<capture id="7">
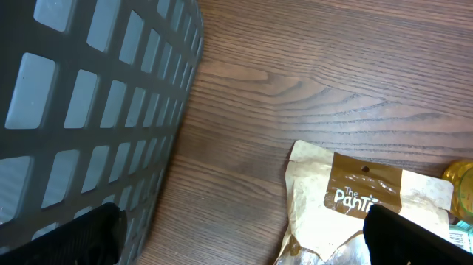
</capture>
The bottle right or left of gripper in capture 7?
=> Right.
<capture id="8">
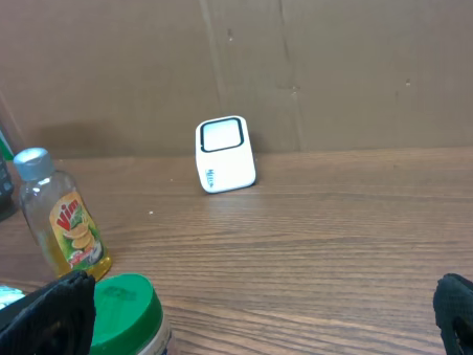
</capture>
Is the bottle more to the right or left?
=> Left.
